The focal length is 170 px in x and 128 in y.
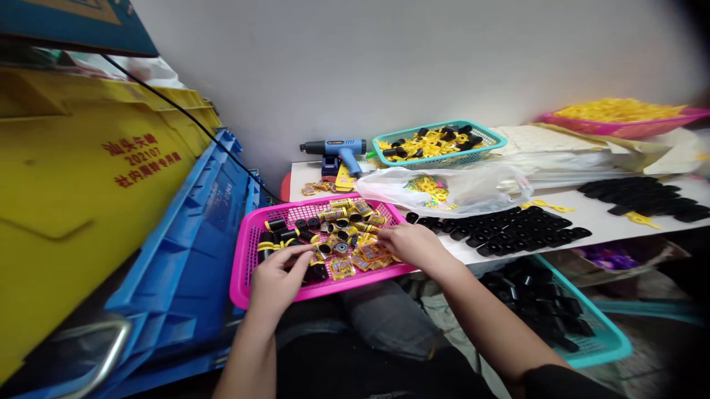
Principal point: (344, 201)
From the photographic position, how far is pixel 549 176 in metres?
0.513

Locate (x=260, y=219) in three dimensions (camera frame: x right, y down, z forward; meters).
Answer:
(-0.204, 0.057, 0.422)

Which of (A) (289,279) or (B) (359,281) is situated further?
(B) (359,281)

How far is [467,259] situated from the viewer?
0.410m

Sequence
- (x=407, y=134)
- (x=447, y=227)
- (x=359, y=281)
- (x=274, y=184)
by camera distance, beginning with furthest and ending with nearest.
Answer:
(x=274, y=184), (x=407, y=134), (x=447, y=227), (x=359, y=281)

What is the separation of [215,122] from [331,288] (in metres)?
0.602

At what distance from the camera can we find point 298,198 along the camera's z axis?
22.57 inches

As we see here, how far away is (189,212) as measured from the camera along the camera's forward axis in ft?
1.001

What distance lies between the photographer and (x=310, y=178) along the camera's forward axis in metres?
0.658

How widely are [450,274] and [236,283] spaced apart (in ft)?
1.097

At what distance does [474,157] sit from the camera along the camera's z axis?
1.791 ft

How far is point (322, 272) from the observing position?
347 millimetres

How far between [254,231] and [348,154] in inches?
17.72

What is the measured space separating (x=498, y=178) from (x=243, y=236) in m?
0.623

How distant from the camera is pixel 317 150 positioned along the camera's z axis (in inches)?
25.82

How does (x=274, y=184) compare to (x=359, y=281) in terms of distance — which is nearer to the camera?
(x=359, y=281)

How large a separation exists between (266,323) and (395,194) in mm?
379

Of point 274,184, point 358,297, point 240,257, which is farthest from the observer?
point 274,184

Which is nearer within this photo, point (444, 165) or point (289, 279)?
point (289, 279)

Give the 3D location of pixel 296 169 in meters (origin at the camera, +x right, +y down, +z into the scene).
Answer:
(-0.197, -0.172, 0.710)

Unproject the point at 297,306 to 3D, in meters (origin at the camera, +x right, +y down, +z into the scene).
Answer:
(-0.111, 0.324, 0.406)

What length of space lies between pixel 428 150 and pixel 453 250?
1.245 feet

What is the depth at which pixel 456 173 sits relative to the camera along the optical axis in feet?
1.569
